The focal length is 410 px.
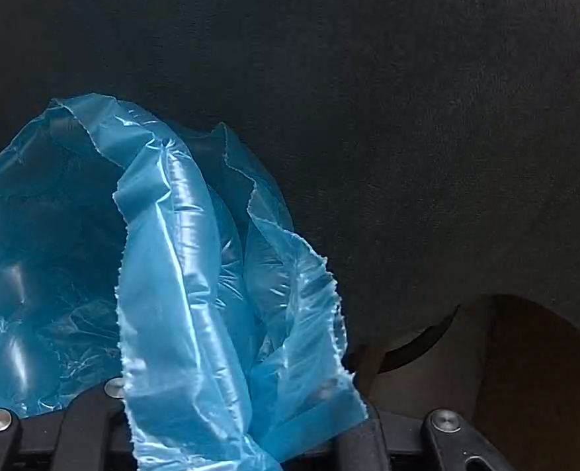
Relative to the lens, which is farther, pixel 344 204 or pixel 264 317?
pixel 344 204

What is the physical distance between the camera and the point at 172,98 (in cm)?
15.2

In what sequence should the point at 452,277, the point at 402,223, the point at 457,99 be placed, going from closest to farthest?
the point at 457,99 → the point at 402,223 → the point at 452,277

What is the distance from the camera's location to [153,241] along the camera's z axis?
7.4 cm

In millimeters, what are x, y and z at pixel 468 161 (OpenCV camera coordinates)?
(63, -24, 132)

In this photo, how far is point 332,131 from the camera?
140 millimetres

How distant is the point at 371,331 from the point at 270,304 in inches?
6.88

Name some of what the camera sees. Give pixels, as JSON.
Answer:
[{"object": "trash bag", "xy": [92, 274]}]

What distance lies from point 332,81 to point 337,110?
0.038 feet

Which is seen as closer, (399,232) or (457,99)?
(457,99)

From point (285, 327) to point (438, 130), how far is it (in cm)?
8.4

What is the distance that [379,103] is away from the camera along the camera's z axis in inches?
4.91

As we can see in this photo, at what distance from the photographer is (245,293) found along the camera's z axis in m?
0.089

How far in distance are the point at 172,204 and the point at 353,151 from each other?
84 mm

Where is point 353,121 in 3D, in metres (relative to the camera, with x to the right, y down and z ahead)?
(0.022, -0.038, 0.134)

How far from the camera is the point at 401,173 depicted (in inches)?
5.76

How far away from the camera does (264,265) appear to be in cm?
9.2

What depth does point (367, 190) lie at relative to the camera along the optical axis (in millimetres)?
159
